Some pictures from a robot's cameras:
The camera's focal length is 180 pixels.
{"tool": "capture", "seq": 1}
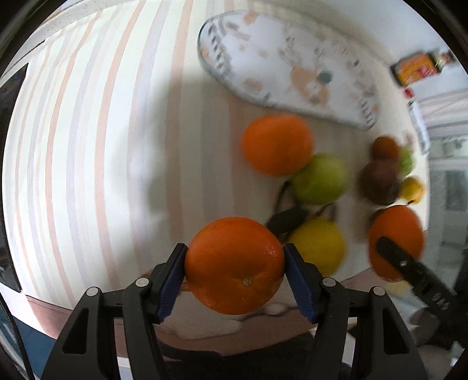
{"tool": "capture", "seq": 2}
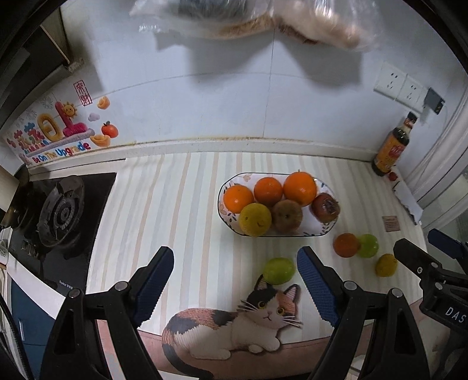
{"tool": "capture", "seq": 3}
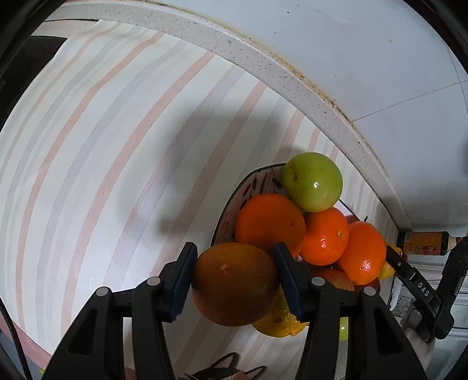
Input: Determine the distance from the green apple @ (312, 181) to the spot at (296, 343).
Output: 250 millimeters
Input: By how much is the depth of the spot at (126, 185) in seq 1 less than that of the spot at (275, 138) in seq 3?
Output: 67 millimeters
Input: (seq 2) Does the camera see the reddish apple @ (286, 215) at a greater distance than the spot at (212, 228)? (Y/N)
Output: N
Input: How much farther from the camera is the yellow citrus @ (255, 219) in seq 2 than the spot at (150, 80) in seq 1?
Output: 166 millimeters
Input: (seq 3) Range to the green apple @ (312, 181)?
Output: 146 millimeters
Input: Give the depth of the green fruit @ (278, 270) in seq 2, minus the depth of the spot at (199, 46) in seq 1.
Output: 137 millimeters
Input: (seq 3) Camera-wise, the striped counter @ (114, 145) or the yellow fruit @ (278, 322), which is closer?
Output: The yellow fruit
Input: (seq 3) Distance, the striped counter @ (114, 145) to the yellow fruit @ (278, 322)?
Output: 213 millimeters
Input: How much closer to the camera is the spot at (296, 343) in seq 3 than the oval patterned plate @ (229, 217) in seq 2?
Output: 186 millimeters
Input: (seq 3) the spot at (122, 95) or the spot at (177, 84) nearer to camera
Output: The spot at (122, 95)
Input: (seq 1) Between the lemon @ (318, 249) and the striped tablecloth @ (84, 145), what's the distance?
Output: 238 millimeters
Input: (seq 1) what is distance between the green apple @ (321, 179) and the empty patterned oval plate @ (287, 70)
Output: 137 millimeters
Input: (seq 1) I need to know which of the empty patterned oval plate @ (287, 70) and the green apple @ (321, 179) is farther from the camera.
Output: The empty patterned oval plate
